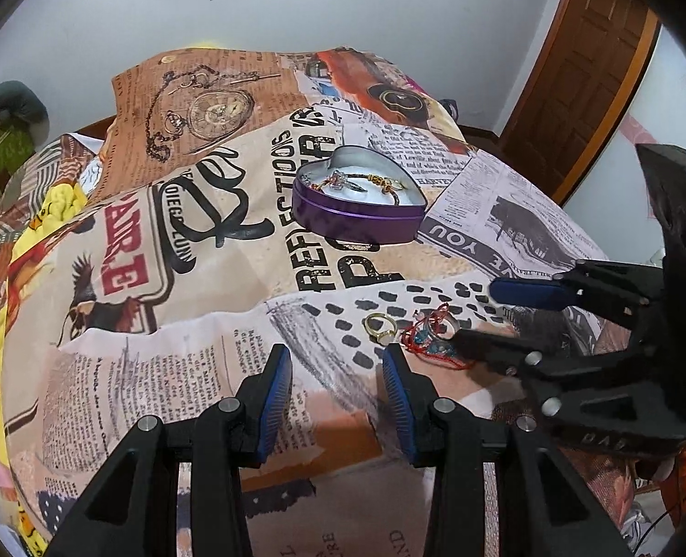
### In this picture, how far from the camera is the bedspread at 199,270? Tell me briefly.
Looks like 7.1in.

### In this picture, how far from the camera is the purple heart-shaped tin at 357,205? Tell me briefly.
Looks like 7.3in.

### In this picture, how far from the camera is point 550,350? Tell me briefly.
Looks like 3.9in.

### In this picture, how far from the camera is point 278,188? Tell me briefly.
Looks like 9.0in.

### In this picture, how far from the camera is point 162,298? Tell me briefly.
Looks like 6.6in.

